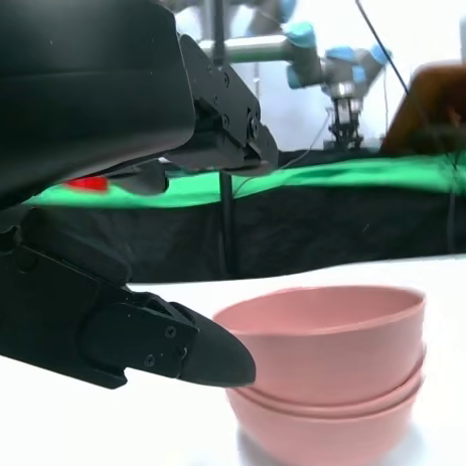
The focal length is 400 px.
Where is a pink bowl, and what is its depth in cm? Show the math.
Location: (314, 445)
Endpoints: (246, 434), (407, 426)
Apparent size = √((407 - 246)² + (434 - 426)²) = 161 px
Actual size ≈ 8.0 cm
Distance = focal length × actual size / apparent size = 400 × 8.0 / 161 = 19.9 cm
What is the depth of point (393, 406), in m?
0.181
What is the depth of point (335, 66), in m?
1.141
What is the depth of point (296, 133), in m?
1.929
